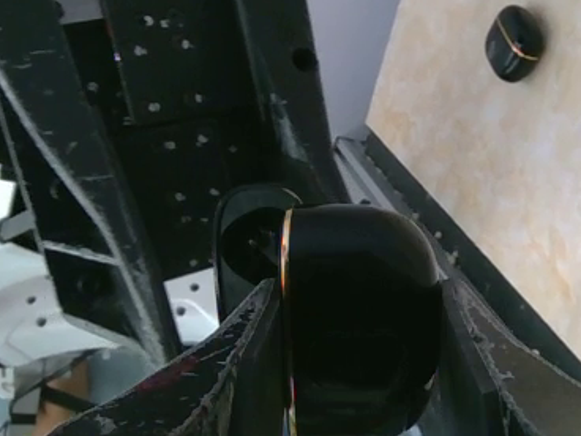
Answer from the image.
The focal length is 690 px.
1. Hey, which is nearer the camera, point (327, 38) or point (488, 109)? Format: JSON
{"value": "point (488, 109)"}
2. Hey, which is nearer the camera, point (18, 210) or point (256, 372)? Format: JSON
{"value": "point (256, 372)"}
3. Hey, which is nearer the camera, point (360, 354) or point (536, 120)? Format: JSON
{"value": "point (360, 354)"}
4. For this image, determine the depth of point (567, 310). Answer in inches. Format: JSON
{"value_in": 15.5}
